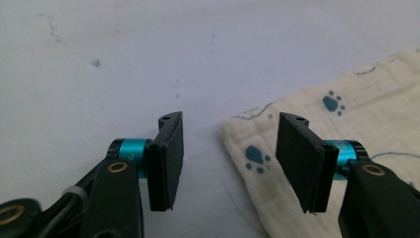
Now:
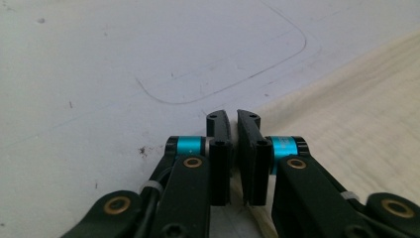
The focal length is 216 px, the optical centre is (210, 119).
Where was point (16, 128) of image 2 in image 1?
out of view
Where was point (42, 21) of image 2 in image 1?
[96, 64]
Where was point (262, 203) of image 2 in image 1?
on the gripper
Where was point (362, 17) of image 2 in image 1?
out of view
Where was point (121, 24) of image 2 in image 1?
[195, 79]
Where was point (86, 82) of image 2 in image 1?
hidden
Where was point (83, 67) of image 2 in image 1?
hidden
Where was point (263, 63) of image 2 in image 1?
hidden
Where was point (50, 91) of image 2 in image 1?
hidden
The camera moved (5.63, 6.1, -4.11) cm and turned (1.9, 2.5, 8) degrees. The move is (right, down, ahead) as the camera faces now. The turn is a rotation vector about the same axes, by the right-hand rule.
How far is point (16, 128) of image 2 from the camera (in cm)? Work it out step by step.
Same point in image 1: out of view, so can't triangulate
Estimated depth ≈ 12.0 cm
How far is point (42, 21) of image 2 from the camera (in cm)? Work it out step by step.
Same point in image 1: (96, 64)
Lens distortion: small
With the camera's turn undone = (96, 64) rotated by (-1.9, -2.5, -8) degrees = (78, 88)
Disparity in y = 88 − 21 = 67 px
Pixels from centre = 88 − 119 = -31 px
Depth = (focal length × move down − pixels from centre × move ahead) ÷ disparity = (216 × 6.1 − (-31) × (-4.11)) ÷ 67 = (1317.6 − 127.41) ÷ 67 = 1190.19 ÷ 67 = 17.8 cm
